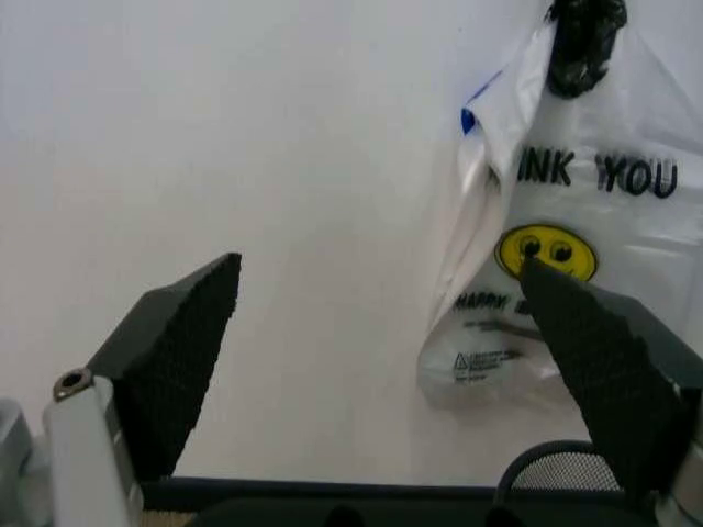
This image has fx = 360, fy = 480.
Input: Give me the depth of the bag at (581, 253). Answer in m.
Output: 0.436
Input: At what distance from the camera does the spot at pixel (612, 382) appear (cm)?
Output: 8.7
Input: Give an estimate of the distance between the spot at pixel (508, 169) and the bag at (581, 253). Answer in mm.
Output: 156
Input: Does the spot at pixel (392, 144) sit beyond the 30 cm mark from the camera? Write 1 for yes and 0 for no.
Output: 1
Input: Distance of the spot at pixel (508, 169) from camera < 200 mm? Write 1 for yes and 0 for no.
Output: 0
